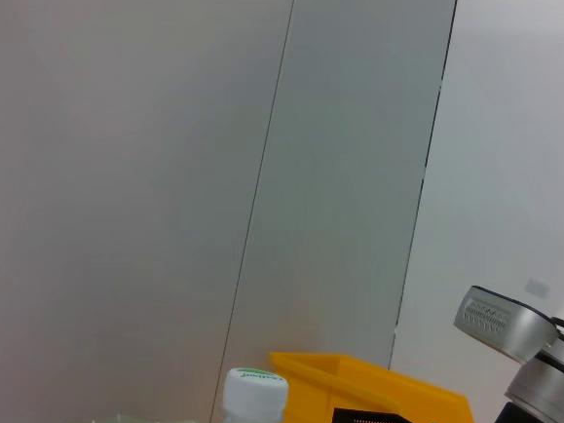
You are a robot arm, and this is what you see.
Figure out whether pixel <386, 45> or the bottle cap at pixel <254, 391> is nearer the camera. the bottle cap at pixel <254, 391>
how far away is pixel <524, 90> from the camera in this shot
[centimeters] A rough figure will do. approx. 95 centimeters
Say which is more distant from the camera: pixel <307, 270> or pixel <74, 143>. pixel <307, 270>
camera to pixel <291, 201> distance pls
[centimeters] A rough figure will do. approx. 74 centimeters
Check whether the distance from the camera to pixel <485, 25> is below 40 centimeters. no
What distance is there between the bottle cap at pixel <254, 391> and pixel <84, 323> (centimeters)? A rough figure will do. approx. 29 centimeters
Give the depth of pixel <84, 323> relative to the camera. [centimeters] A rough figure will do. approx. 53 centimeters
what is distance between pixel <307, 270> and pixel <386, 45>
[centimeters] A rough figure will do. approx. 35 centimeters
